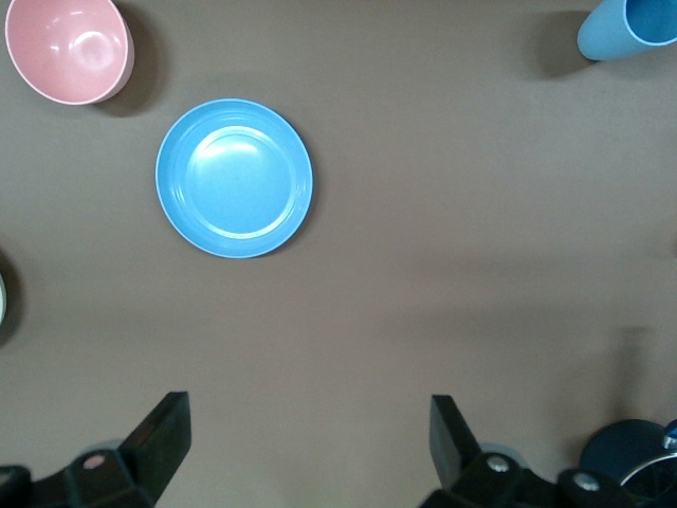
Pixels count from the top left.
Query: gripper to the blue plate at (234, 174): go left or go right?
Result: left
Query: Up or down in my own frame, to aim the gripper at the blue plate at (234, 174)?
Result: up
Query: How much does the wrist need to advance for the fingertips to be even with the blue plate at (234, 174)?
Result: 38.5 cm
